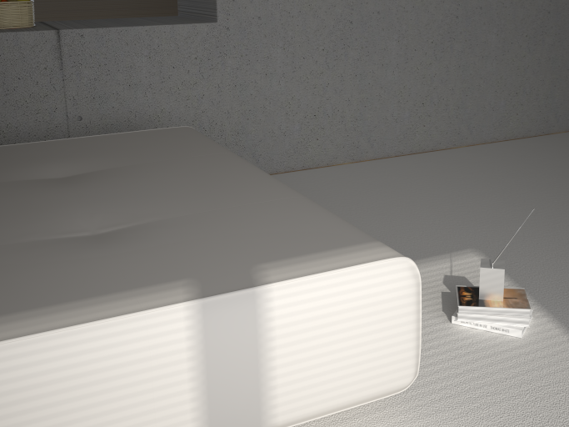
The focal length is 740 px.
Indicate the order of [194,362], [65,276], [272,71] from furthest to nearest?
[272,71] → [65,276] → [194,362]

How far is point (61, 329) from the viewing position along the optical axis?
175cm

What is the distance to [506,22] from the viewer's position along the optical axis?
5367 mm

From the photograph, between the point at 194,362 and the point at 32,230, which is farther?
the point at 32,230

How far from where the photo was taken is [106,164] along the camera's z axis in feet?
10.5

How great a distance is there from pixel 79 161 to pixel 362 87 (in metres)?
2.36

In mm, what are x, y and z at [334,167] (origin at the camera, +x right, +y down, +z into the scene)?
(345, -319, 5048)

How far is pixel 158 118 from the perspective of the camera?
451cm

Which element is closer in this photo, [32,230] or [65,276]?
[65,276]

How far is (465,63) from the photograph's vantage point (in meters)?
5.32

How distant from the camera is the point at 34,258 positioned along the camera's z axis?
2.19 m

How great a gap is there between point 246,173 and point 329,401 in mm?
1169

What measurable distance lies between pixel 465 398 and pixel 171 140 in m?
1.94

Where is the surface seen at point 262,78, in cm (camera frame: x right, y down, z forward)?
(-14, -87, 471)

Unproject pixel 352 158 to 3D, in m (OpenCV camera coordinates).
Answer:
(0.48, -0.39, 5.15)

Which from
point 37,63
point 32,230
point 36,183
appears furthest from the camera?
point 37,63

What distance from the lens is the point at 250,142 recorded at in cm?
480

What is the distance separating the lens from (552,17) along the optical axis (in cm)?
553

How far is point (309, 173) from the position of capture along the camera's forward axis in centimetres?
492

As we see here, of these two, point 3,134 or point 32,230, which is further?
point 3,134

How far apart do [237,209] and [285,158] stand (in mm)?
2415

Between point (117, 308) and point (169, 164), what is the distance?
4.58 feet

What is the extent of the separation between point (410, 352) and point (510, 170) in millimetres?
2977
